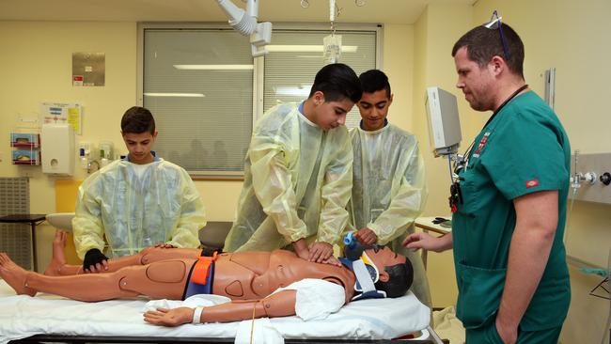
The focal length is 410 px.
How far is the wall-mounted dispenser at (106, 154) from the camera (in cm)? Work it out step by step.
Edges: (105, 141), (105, 165)
Physical span ≈ 22.5 cm
Span in pixels = 165 - 141 = 24 px
Depth = focal length · physical span / span in pixels = 410 · 22.5 / 24 = 384.4 cm
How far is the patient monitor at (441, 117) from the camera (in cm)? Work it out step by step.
Edges: (438, 86), (446, 154)
Physical span ≈ 28.3 cm
Span in pixels = √((446 - 438)² + (154 - 86)²) = 68 px
Depth = focal length · physical span / span in pixels = 410 · 28.3 / 68 = 170.6 cm
